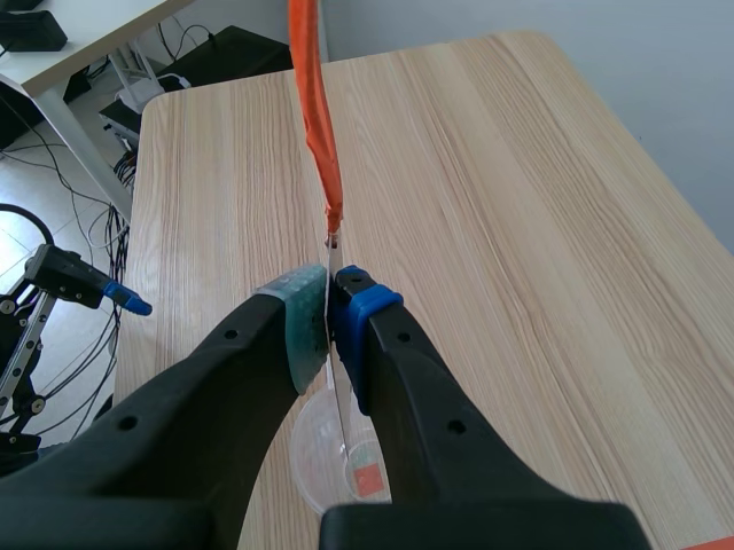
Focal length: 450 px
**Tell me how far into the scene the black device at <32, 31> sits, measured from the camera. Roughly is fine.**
69 cm.

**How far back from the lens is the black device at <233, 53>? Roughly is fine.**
116 cm.

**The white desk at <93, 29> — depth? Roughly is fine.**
73 cm.

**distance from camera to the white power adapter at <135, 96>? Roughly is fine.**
105 cm.

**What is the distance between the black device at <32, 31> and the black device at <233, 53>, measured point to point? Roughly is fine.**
54 cm.

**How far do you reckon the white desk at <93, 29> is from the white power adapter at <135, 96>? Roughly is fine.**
34 cm.

